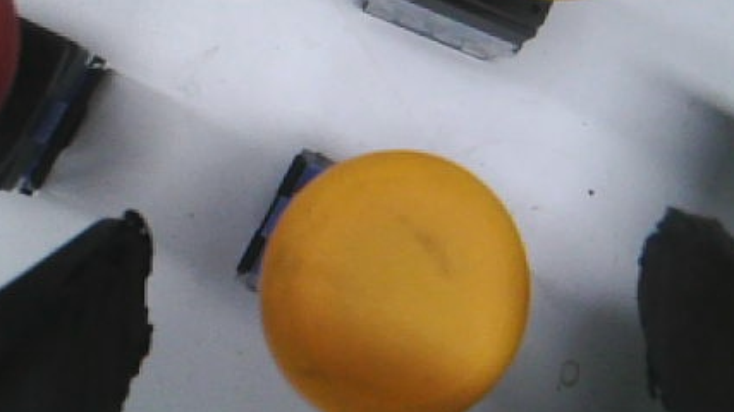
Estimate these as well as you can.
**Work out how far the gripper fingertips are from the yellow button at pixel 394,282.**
About 0.6cm straight-line.

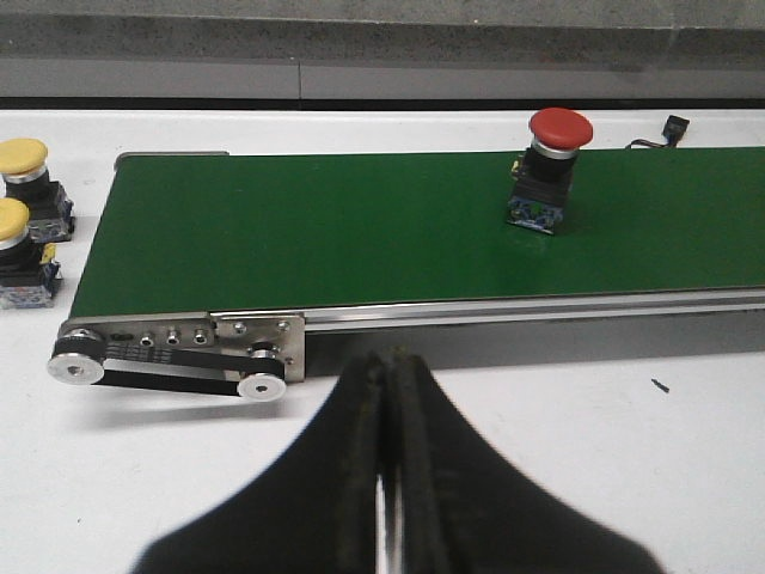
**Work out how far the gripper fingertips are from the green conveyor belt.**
About 29.1cm straight-line.

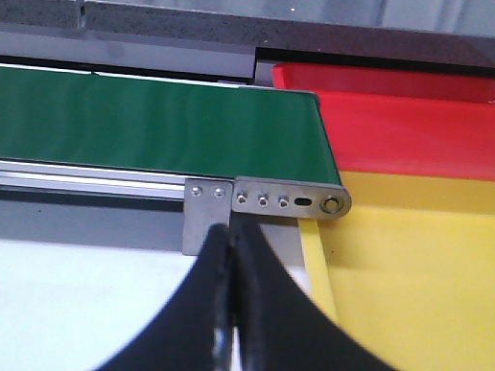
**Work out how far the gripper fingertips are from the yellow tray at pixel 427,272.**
About 27.9cm straight-line.

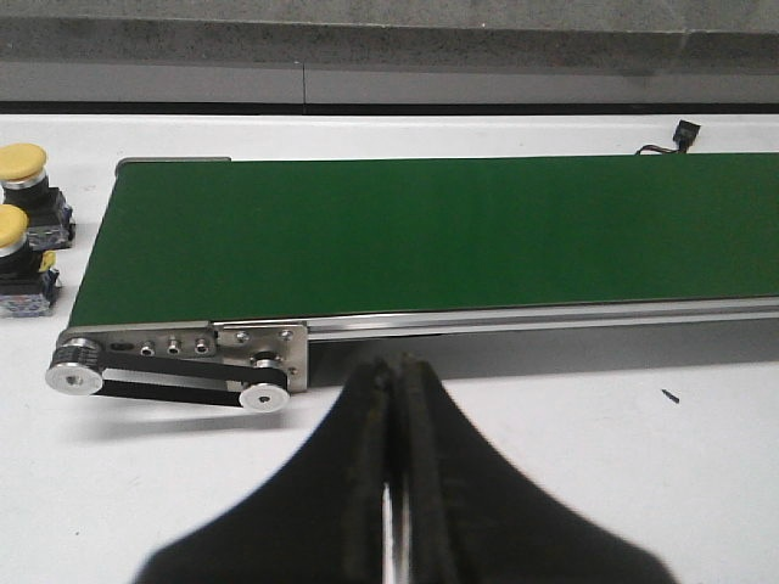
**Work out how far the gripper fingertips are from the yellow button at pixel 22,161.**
About 40.5cm straight-line.

